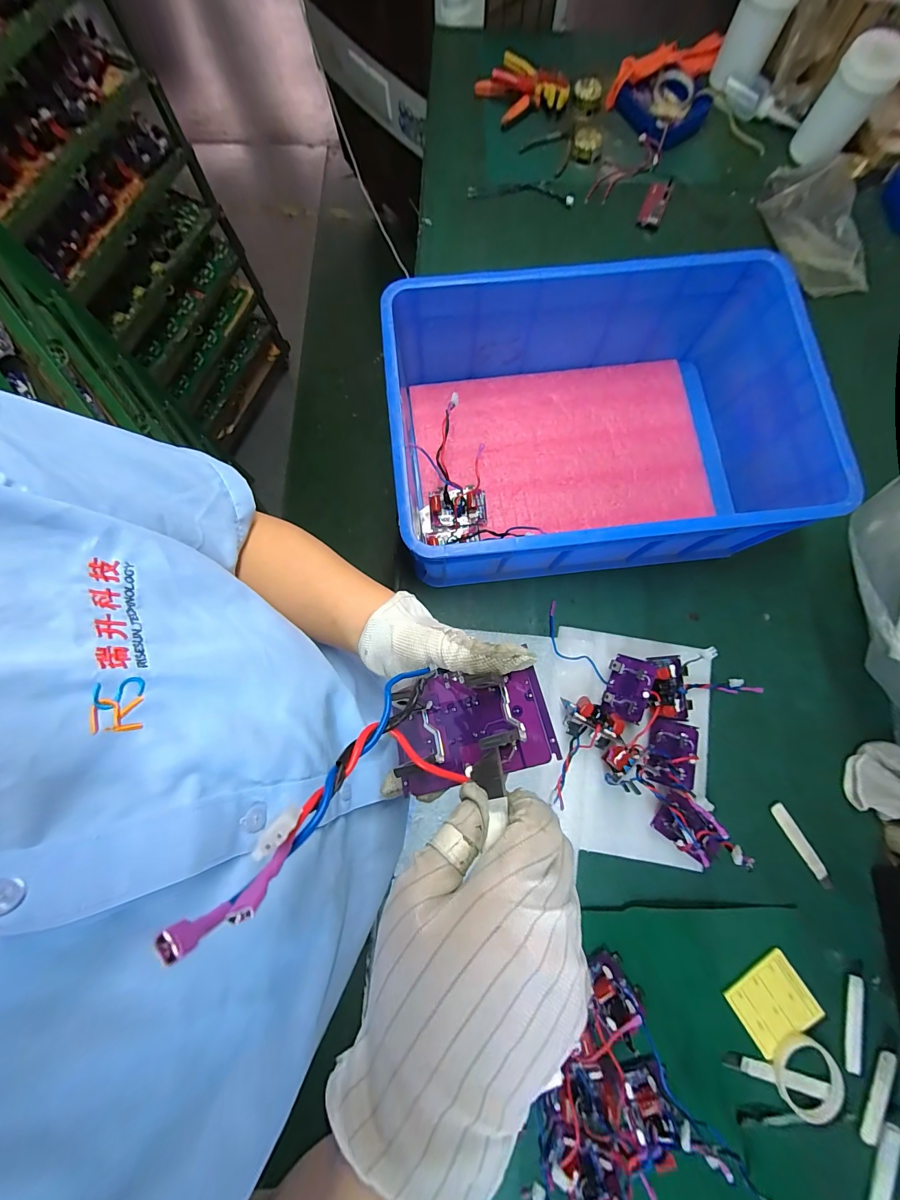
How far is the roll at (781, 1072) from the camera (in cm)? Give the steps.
Opposite edges: (780, 1044), (838, 1116)
Actual span: about 12.8 cm
Span in the image = sqrt((838 - 780)^2 + (1116 - 1044)^2) = 92 px
Focal length: about 390 px
Depth = focal length * actual span / span in the image = 390 * 12.8 / 92 = 54.3 cm
